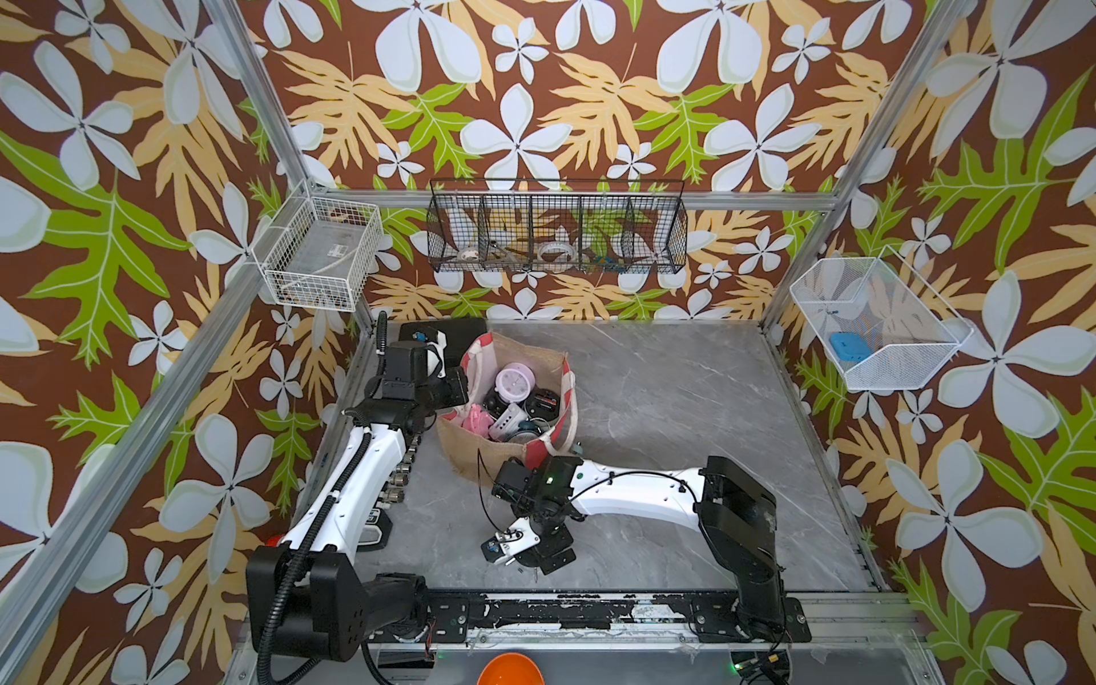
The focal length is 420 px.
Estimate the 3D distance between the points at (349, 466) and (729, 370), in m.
0.96
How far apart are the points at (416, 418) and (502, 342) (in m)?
0.32
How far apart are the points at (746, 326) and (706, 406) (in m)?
0.35
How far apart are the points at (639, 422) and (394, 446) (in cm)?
63.5
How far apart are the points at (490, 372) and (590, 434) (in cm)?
28.3
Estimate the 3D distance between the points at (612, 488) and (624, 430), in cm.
46.7
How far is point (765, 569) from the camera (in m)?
0.47
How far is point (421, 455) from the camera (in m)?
0.97
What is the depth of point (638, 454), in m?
0.96
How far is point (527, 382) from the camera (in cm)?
92.7
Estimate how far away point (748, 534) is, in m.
0.47
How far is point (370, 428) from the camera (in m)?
0.55
